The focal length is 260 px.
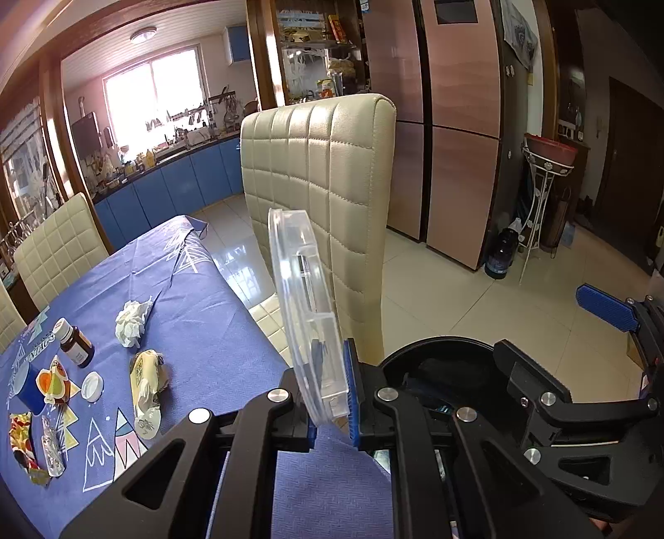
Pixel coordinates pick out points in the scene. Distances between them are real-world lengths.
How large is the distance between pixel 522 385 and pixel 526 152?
4.921 feet

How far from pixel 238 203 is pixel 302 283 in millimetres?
3035

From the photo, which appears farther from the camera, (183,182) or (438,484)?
(183,182)

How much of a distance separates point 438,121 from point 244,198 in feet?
7.984

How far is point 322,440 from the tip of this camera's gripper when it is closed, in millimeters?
90

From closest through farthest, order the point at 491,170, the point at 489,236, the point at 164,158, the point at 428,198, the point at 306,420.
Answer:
the point at 306,420 < the point at 491,170 < the point at 489,236 < the point at 428,198 < the point at 164,158

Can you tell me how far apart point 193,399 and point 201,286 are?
0.171 m

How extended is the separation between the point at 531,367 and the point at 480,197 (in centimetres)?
129.8

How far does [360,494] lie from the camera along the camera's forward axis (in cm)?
12.8

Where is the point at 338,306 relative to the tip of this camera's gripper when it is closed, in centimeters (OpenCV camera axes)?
(1.2, 0.6, 29.6)

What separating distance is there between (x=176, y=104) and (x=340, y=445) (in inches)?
146.14

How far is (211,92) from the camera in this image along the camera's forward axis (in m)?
2.397

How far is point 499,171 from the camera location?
3.183 ft

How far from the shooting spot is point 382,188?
0.270 m

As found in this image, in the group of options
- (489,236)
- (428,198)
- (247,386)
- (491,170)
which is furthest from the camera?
(428,198)

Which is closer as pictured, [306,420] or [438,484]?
[438,484]

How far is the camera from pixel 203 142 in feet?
8.789

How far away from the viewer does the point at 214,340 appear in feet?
0.801

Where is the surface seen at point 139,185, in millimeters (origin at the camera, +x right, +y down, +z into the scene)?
(-2192, -1103, 2135)

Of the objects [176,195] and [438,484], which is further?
[176,195]

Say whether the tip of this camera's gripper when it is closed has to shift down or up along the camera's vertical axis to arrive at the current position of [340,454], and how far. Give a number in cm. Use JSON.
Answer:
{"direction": "down", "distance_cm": 9.0}

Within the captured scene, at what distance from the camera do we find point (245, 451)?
0.052 meters

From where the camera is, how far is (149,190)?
2.249m

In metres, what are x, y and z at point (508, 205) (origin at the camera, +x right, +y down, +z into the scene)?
(1.104, -0.478, 1.261)

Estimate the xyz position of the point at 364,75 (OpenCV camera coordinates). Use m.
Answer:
(0.264, -1.690, 1.572)

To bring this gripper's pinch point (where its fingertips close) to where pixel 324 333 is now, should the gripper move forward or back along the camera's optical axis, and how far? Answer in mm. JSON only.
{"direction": "back", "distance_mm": 52}

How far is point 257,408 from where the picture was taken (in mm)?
71
